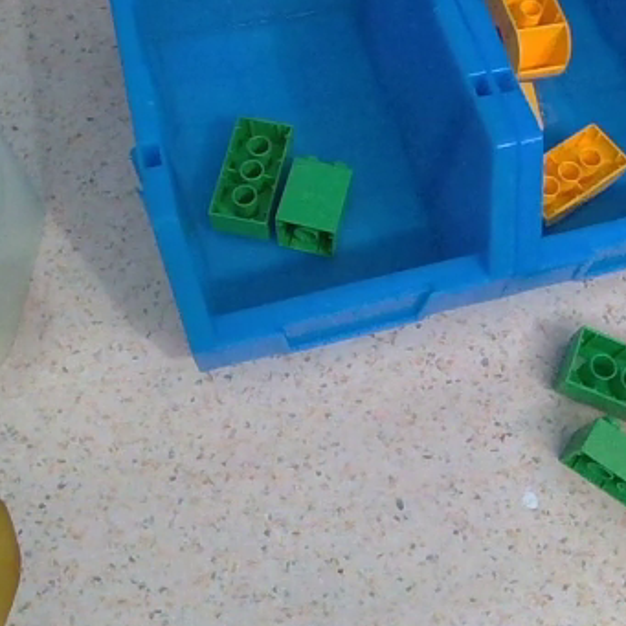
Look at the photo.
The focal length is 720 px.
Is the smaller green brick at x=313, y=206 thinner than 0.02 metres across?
no

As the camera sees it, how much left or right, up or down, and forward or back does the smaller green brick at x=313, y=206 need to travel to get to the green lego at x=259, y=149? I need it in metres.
left: 0.031, up: 0.036, forward: 0.035

